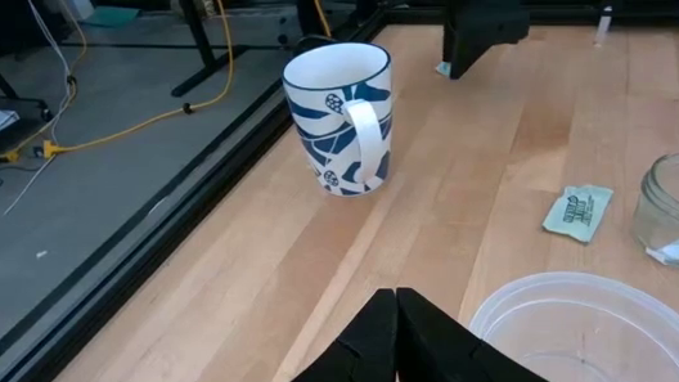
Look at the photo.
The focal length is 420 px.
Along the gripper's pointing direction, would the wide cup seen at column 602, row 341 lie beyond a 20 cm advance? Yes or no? No
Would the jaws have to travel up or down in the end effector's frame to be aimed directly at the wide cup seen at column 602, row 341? Down
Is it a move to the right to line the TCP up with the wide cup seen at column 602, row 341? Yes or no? Yes
